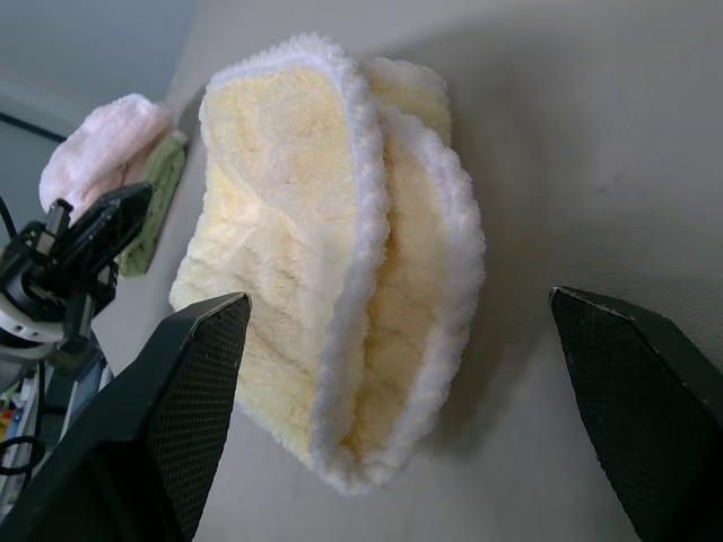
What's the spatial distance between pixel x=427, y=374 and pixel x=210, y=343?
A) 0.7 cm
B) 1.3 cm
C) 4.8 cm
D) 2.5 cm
C
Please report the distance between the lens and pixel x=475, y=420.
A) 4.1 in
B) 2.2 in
A
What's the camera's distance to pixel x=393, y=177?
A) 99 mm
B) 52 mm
A
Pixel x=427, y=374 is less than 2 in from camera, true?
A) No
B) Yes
A
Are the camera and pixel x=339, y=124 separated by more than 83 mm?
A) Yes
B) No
A
